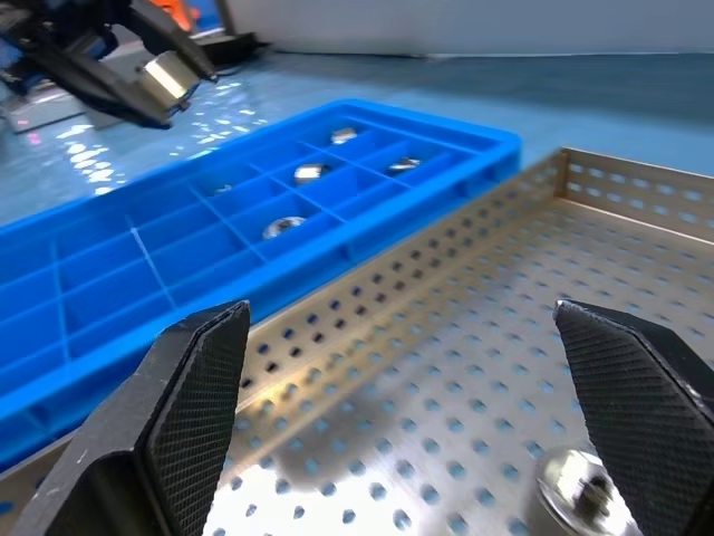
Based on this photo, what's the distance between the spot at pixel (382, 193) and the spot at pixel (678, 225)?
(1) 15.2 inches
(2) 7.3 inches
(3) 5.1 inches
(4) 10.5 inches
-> 2
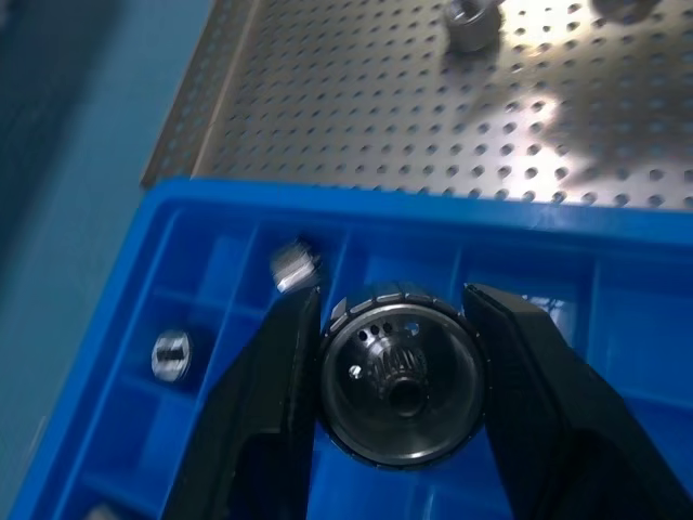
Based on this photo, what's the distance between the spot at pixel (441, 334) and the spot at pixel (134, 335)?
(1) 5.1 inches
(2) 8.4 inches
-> 2
